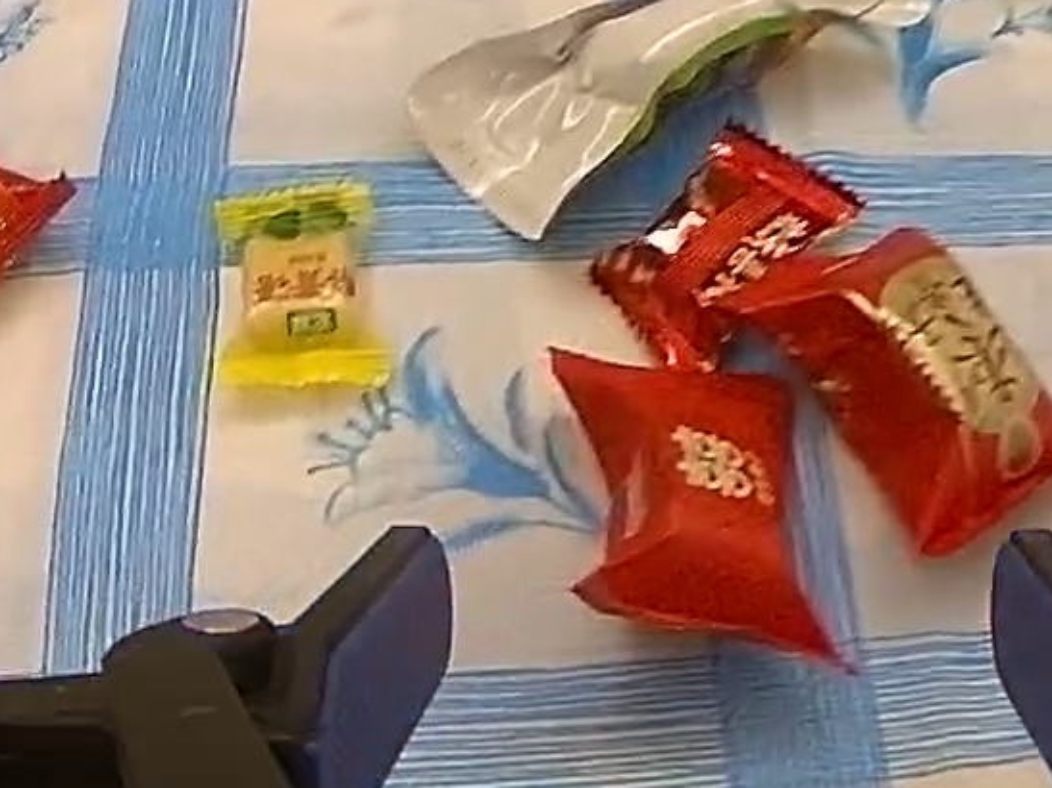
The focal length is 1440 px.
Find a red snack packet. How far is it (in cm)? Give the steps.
Location: (949, 418)
Edge pixels: (838, 430), (994, 317)
Apparent span = √((994 - 838)² + (430 - 317)²) = 193 px
Actual span ≈ 3.6 cm
Distance from the camera = focal length · actual span / apparent span = 1440 · 3.6 / 193 = 26.9 cm
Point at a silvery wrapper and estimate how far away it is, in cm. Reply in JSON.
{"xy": [522, 114], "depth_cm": 30.5}
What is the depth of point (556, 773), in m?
0.228
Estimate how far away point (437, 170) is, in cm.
30.6
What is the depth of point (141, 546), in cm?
24.3
